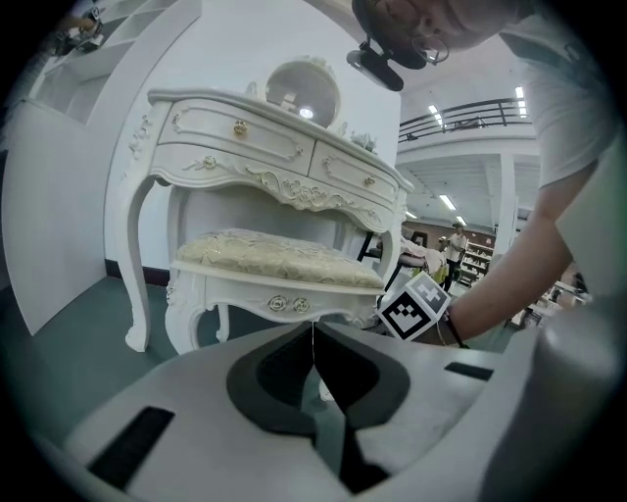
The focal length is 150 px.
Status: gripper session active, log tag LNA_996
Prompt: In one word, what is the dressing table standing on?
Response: Floor

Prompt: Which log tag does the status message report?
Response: The log tag is LNA_996.

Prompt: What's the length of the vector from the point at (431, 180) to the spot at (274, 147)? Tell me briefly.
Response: approx 473 cm

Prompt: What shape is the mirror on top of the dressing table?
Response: Round or oval

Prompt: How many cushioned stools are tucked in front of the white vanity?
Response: Just one

